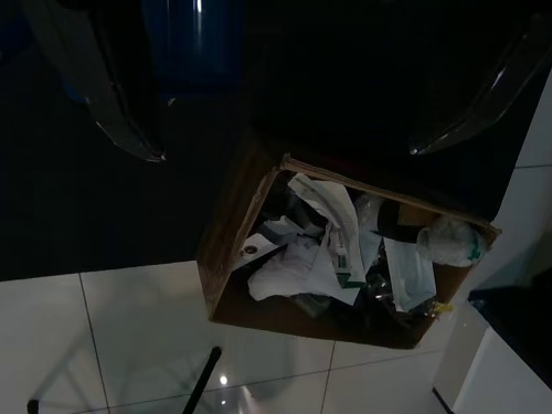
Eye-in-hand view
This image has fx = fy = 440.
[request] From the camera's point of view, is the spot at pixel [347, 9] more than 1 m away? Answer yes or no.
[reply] no
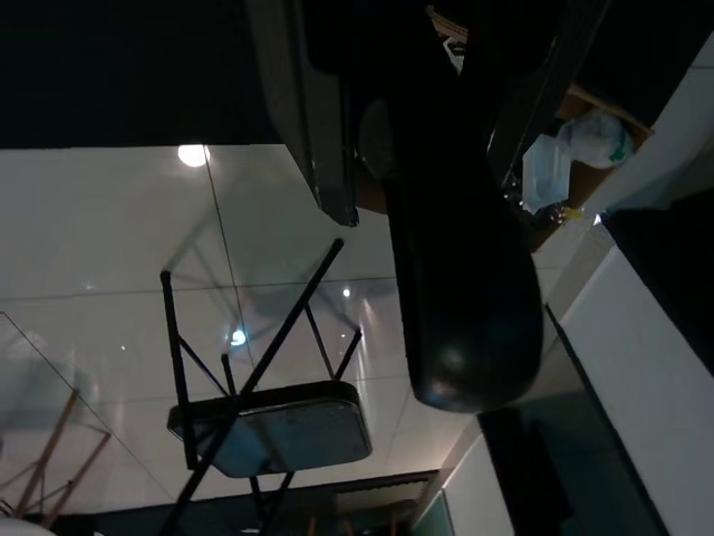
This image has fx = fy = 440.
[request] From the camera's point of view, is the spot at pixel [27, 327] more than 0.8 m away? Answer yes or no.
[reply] yes
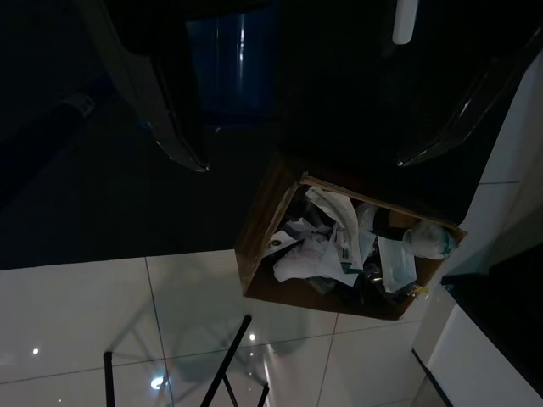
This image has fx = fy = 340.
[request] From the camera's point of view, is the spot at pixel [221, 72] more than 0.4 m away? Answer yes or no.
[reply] yes
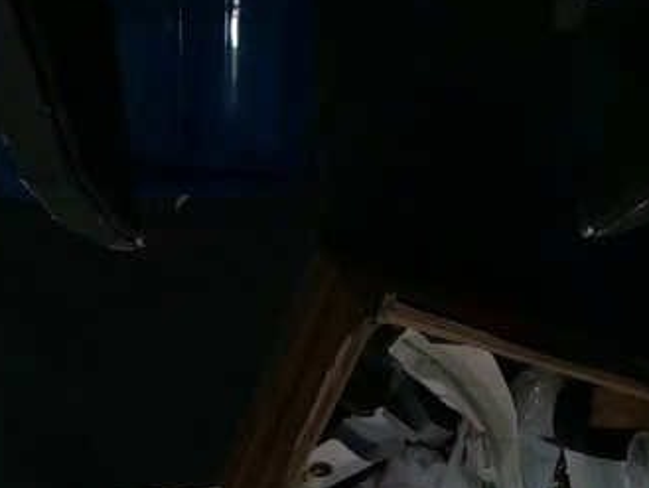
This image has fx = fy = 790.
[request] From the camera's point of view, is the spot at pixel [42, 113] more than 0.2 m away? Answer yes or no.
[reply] no
